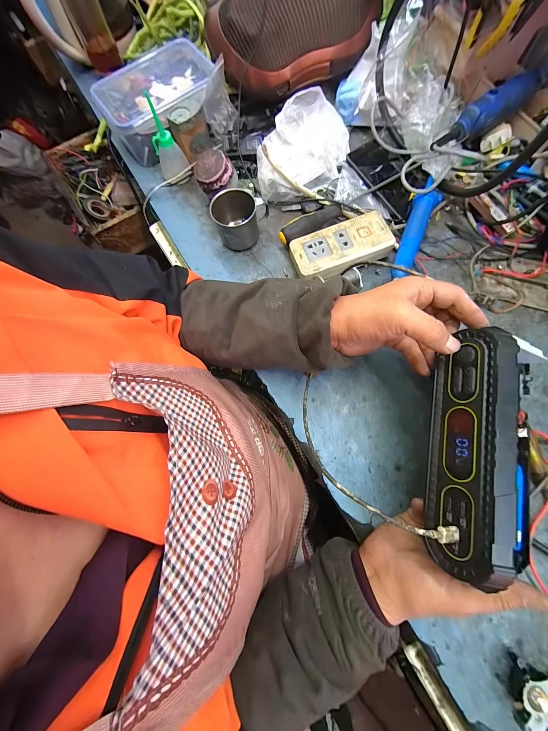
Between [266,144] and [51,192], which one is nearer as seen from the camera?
[266,144]

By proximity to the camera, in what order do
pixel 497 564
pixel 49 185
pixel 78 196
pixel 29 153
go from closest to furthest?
1. pixel 497 564
2. pixel 78 196
3. pixel 29 153
4. pixel 49 185

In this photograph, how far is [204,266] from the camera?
0.45 m

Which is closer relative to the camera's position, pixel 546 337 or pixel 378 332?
pixel 378 332

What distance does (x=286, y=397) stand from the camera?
0.38m

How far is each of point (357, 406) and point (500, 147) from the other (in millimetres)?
512

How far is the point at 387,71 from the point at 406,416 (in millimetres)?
546

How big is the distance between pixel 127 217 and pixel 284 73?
16.14 inches

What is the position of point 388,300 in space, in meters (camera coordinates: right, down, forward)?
(0.108, -0.061, 0.246)

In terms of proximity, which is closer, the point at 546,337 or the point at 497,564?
the point at 497,564

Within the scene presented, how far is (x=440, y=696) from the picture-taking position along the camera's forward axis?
31.0 cm

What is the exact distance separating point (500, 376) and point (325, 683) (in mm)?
331

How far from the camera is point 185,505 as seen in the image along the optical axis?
17.4 centimetres

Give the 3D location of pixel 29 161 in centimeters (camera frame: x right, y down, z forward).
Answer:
(-120.0, -100.2, 128.7)

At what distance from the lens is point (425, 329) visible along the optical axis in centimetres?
23.4

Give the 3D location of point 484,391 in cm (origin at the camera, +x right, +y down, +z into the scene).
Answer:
(18.4, 2.3, 23.0)

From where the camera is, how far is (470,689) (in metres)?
0.29

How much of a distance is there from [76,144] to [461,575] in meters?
1.07

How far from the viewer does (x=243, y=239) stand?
423 mm

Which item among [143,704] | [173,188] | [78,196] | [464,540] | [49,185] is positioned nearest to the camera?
[143,704]

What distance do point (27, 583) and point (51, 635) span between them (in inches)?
1.14

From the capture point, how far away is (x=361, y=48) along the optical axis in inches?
17.39

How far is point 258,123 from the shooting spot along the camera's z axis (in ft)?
1.70
